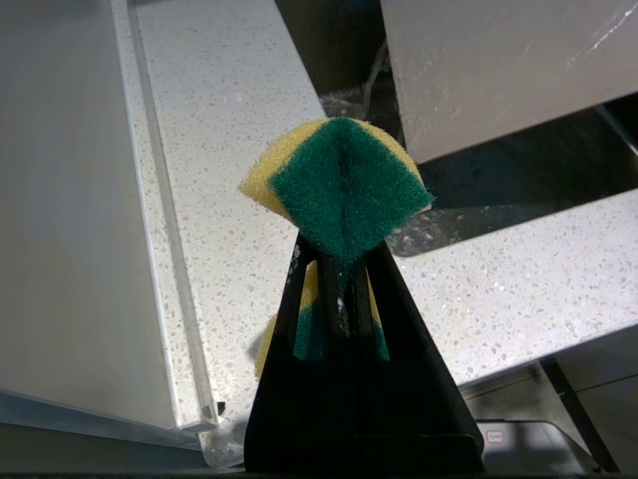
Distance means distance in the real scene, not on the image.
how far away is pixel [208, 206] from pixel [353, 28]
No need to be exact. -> 41cm
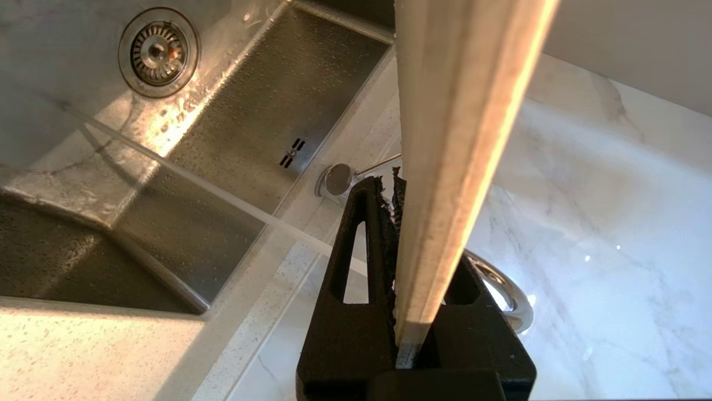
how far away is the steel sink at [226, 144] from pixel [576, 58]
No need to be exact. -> 62cm
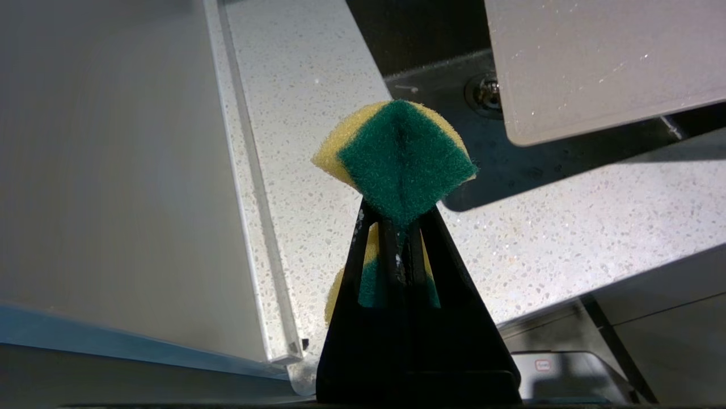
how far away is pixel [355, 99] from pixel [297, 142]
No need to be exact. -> 8cm
